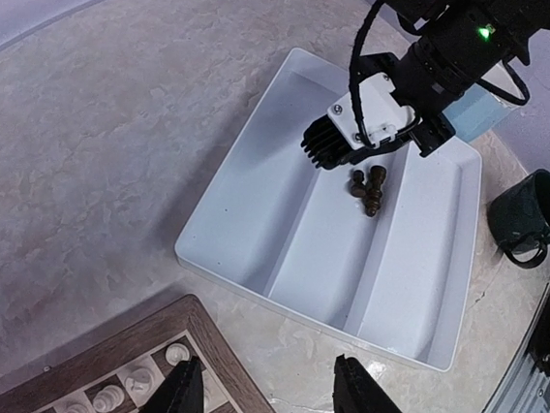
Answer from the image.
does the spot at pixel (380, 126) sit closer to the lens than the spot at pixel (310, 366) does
yes
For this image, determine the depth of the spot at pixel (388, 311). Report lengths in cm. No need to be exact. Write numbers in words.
thirty centimetres
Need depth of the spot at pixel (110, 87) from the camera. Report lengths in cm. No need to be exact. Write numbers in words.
thirty-three centimetres
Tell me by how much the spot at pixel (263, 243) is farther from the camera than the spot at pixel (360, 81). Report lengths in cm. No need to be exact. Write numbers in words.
five centimetres
